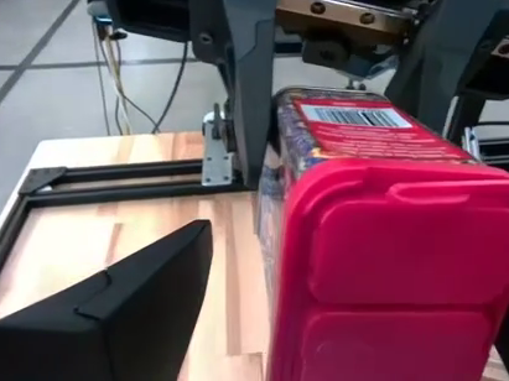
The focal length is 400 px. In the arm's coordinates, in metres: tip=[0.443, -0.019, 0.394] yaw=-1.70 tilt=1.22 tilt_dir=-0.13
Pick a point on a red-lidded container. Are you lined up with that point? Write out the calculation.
Red-lidded container: at (399, 224)
Where the gripper would land if lowered straight down: (336, 234)
Error right in the image ≈ 0.007 m
Error up in the image ≈ -0.027 m, ignoring height (the point only appears above the landing spot because of the viewpoint)
Image right, in the arm's axes = (cos(yaw), sin(yaw)) = (cos(-1.70), sin(-1.70)) = (-0.129, -0.992)
Image up, in the arm's axes = (-sin(yaw), cos(yaw)) = (0.992, -0.129)
Move = error right × image right + error up × image up = 0.007 × (-0.129, -0.992) + (-0.027) × (0.992, -0.129) = (-0.028, -0.003) m
Target = tip + move = (0.443, -0.019) + (-0.028, -0.003) = (0.415, -0.022) m
Distance to move = √((-0.028)² + (-0.003)²) = 0.028 m
Lined up (within 0.02 m)? 0.028 ≥ 0.02, so no
